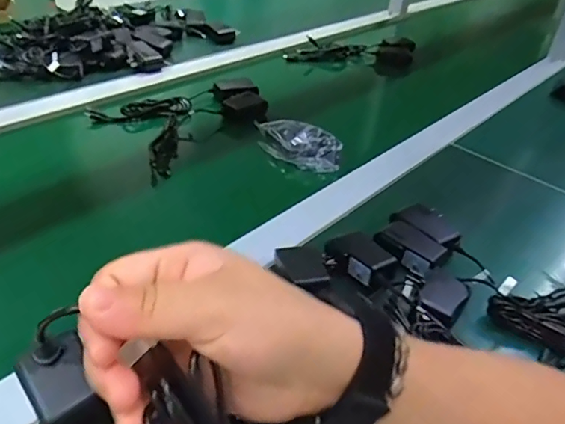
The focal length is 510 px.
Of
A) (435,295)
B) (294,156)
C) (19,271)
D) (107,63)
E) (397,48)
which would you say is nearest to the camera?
(435,295)

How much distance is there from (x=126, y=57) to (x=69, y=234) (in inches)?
13.43

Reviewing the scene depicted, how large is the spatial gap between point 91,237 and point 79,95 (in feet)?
0.790

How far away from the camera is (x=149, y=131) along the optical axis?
822 millimetres

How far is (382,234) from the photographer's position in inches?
22.06

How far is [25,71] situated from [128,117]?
216 mm

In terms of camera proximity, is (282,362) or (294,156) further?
(294,156)

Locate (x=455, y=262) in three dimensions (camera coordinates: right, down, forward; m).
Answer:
(0.197, 0.058, 0.591)

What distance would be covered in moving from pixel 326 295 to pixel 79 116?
51.4cm

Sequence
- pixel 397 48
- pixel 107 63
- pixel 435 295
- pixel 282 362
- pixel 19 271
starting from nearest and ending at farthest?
pixel 282 362, pixel 435 295, pixel 19 271, pixel 107 63, pixel 397 48

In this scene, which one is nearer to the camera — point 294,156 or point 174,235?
point 294,156

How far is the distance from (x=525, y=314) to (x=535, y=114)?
0.654m

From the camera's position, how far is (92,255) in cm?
87.4

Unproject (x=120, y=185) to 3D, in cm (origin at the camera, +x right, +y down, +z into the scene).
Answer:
(-27.2, -4.4, 84.5)

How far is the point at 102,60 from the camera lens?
92.2 centimetres

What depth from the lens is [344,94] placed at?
1273mm

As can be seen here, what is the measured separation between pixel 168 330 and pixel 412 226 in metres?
0.445

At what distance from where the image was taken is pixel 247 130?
2.790 ft

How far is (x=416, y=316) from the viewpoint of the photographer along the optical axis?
0.465 m

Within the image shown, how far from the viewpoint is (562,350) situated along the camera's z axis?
1.591 feet

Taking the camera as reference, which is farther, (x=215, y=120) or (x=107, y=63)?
(x=107, y=63)

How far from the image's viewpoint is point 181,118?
791mm

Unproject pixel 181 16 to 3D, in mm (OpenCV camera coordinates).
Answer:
(-237, -459, 1177)
